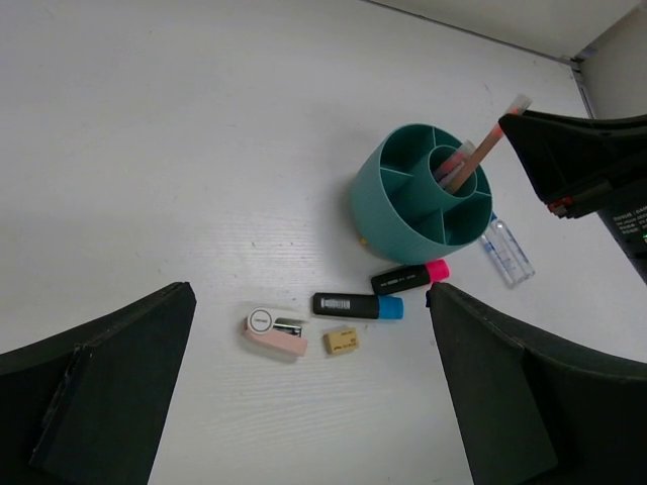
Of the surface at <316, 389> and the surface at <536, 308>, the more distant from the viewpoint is the surface at <536, 308>.
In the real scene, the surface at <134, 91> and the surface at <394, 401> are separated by forty-four centimetres, point to point.
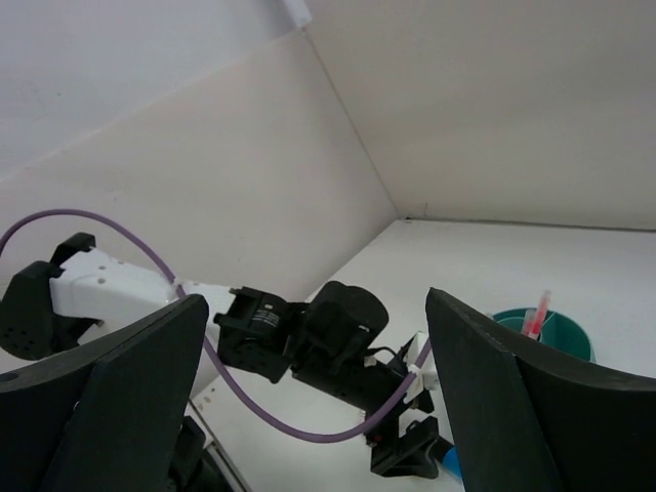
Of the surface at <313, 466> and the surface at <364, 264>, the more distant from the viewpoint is the surface at <364, 264>.
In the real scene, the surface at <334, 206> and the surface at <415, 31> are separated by forty-five centimetres, point to point.
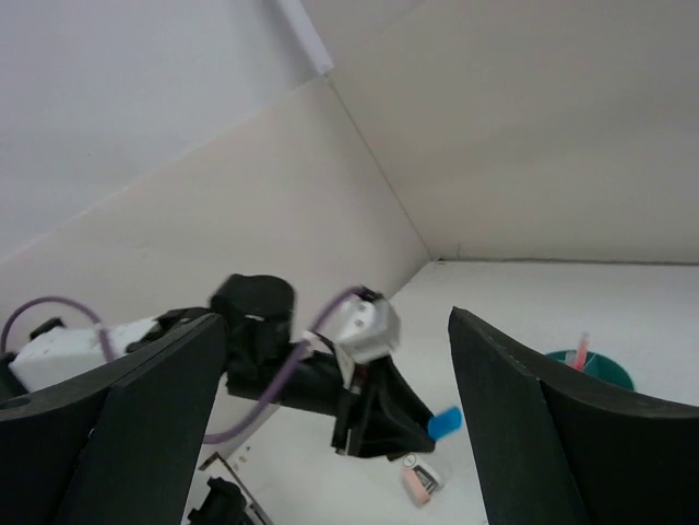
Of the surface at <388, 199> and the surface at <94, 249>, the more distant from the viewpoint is the surface at <388, 199>.
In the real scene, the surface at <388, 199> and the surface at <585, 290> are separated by fifty-five centimetres, point to point.
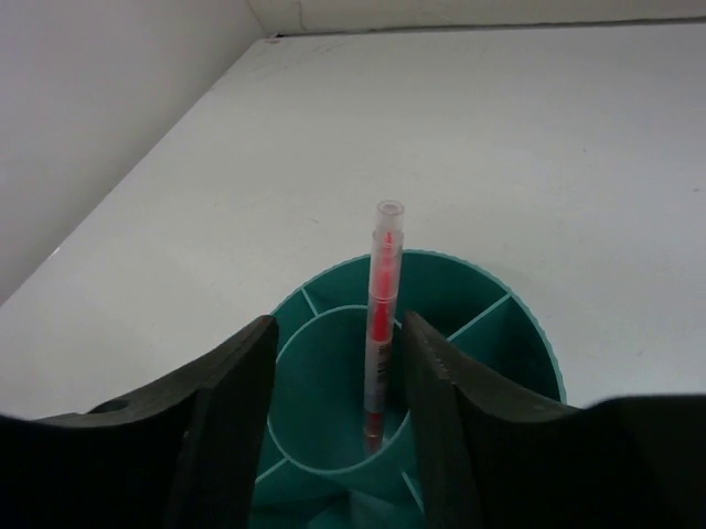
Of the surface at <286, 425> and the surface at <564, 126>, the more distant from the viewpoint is the surface at <564, 126>.
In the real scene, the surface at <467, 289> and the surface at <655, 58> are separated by twenty-eight centimetres, point to point.
